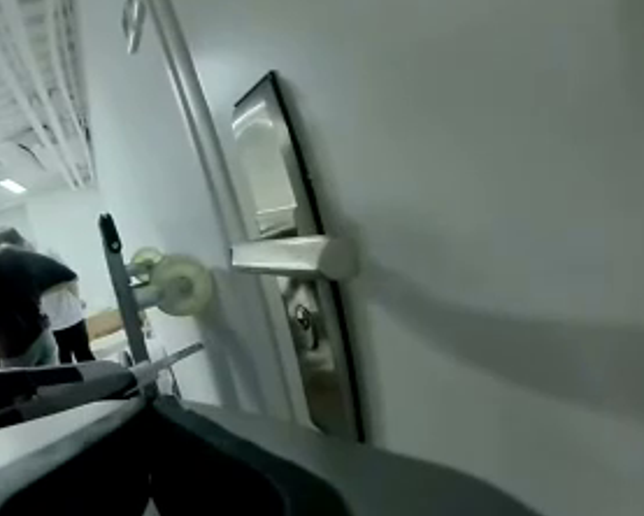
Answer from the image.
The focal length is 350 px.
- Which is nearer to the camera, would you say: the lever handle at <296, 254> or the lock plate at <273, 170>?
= lever handle
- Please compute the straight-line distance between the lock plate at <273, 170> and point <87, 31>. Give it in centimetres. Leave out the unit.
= 144.7
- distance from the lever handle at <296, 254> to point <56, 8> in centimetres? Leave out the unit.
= 185.8
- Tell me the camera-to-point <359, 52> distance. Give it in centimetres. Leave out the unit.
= 18.9
